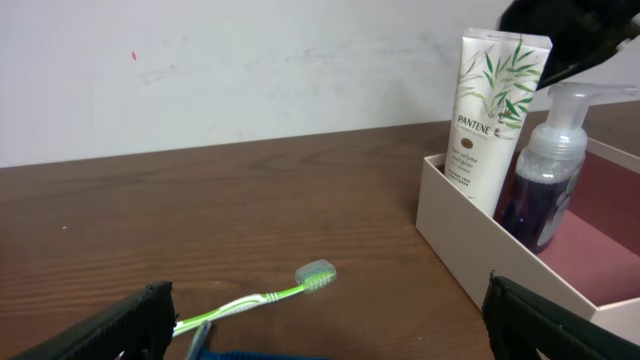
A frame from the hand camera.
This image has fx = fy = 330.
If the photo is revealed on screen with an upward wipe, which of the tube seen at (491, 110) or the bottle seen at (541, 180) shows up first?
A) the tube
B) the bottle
B) the bottle
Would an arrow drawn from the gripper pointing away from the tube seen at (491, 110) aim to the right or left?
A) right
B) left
B) left
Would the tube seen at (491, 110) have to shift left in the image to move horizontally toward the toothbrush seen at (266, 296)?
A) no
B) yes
B) yes
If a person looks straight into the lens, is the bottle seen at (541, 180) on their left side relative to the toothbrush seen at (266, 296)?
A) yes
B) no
A) yes
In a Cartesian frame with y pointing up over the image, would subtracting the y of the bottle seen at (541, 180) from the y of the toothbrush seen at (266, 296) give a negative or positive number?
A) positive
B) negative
B) negative
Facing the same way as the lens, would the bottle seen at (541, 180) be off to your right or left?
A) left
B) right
B) right
